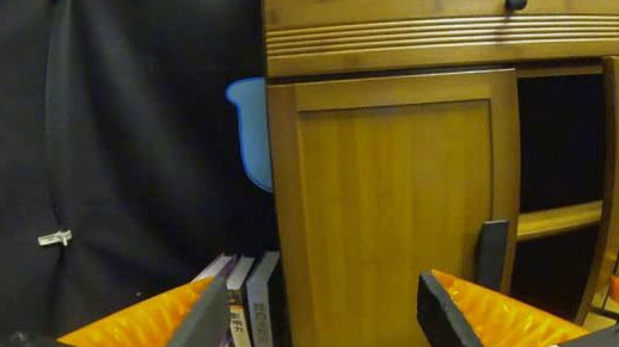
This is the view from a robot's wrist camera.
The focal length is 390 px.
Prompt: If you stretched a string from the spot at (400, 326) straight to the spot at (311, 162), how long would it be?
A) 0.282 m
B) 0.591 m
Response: A

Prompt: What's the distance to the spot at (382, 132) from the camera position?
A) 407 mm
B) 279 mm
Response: A

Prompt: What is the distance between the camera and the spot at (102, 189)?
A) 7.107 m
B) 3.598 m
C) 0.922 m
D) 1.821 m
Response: C

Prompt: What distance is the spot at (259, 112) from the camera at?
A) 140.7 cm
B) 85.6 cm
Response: B

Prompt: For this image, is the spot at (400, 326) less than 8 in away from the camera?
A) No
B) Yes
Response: A

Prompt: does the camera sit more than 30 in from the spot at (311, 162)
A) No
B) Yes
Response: A

